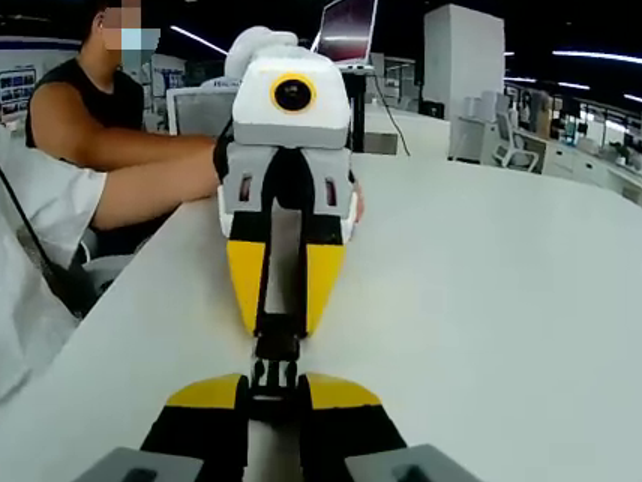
In this image, the depth of point (x=414, y=95) is roughly 5.217 m.
The range from the camera to point (x=234, y=328) is 0.156 m.
From the viewpoint of this photo, point (x=48, y=457) is 0.066 m away.
